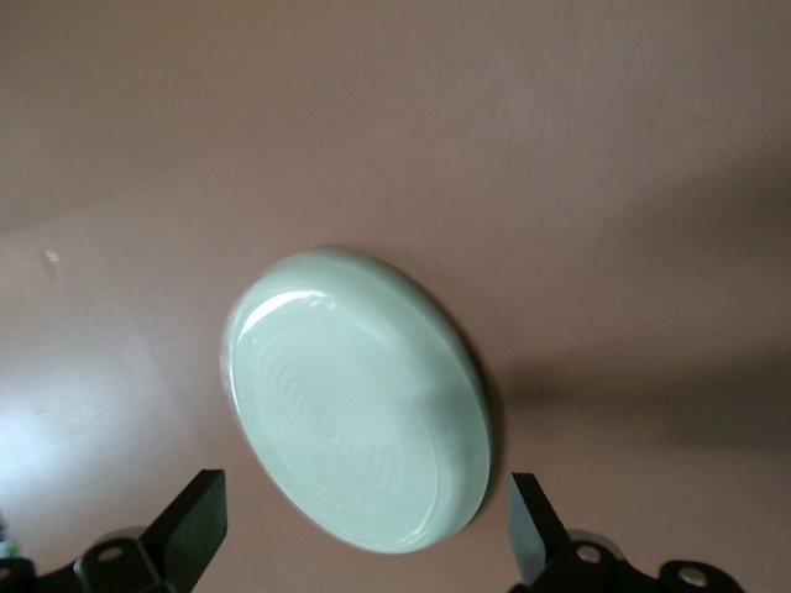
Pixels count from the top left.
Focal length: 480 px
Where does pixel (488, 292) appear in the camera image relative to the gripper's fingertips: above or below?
above

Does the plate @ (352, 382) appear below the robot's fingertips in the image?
no

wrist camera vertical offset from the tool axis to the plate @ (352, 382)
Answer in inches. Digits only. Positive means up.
0.5

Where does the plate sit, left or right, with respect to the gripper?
left

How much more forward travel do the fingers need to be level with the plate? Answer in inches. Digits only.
3.2

